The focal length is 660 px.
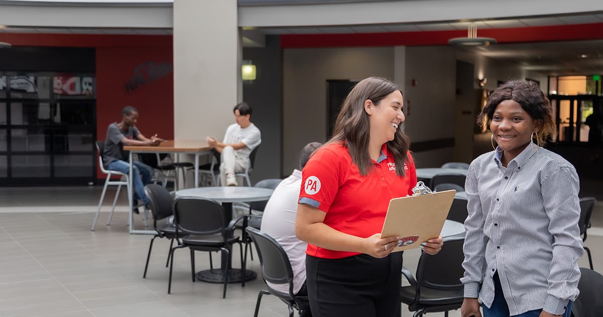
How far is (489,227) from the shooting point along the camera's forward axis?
2.29 meters

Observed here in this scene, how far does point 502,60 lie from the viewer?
1988 centimetres

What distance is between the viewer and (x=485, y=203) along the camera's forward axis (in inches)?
91.7

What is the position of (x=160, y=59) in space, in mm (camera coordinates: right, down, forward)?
(-2918, -2055, 13641)

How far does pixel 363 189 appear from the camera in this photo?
7.52 feet

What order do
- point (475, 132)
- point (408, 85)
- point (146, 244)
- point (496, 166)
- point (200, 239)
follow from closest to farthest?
point (496, 166) < point (200, 239) < point (146, 244) < point (408, 85) < point (475, 132)

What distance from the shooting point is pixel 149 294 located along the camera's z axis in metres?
5.48

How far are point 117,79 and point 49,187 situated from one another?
102 inches

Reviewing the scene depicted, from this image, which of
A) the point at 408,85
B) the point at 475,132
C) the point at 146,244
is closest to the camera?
the point at 146,244

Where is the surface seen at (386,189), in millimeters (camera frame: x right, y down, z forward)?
(301, 110, 2340)

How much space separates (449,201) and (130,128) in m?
7.51

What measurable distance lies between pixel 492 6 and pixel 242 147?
3.69 meters

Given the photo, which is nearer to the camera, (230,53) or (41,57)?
(230,53)

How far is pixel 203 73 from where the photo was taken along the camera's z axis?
9.48 metres

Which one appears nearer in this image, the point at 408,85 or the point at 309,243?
the point at 309,243

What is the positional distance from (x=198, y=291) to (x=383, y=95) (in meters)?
3.72

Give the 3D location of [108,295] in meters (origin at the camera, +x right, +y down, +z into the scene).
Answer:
(-1.59, 1.13, 5.43)

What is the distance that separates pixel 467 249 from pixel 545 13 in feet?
21.7

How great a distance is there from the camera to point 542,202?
2.18 meters

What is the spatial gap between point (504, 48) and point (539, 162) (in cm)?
1444

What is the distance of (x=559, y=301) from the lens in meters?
2.12

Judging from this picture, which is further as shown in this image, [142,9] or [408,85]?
[408,85]

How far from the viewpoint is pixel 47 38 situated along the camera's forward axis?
512 inches
